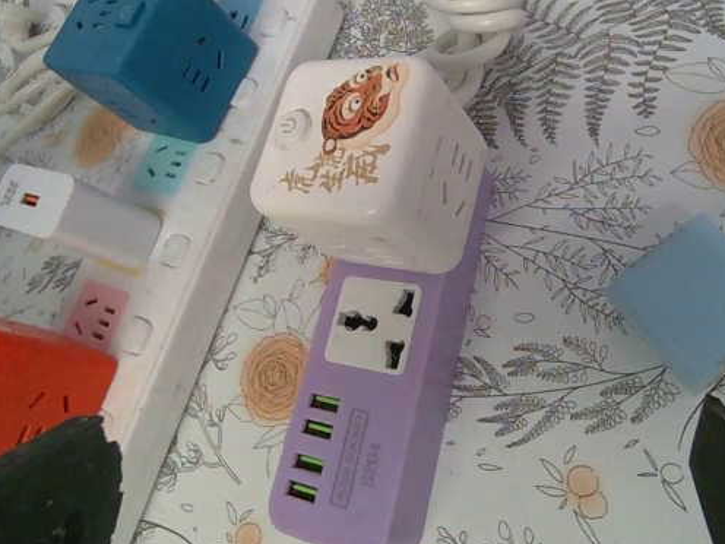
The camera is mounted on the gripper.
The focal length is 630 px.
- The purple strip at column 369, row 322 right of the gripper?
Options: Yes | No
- No
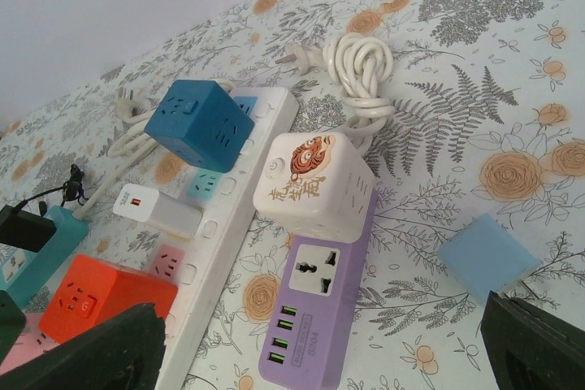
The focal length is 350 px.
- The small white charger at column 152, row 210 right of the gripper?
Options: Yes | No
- No
